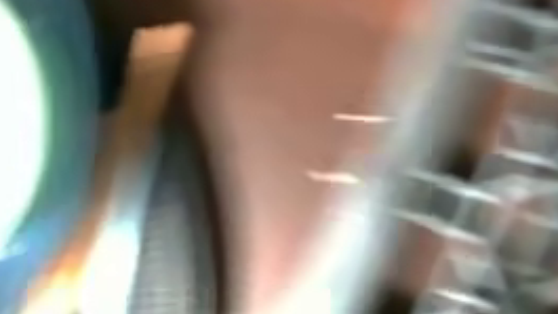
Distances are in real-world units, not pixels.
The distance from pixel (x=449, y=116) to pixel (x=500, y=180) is 3.0 cm.
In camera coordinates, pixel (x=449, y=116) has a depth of 26.2 cm.
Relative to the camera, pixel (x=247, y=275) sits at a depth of 28.2 cm.
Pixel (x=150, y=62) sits 28.1 cm from the camera.
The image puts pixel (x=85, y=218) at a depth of 28.7 cm.
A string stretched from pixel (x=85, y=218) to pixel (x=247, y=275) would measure 7.3 cm.
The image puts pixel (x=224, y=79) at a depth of 28.4 cm.
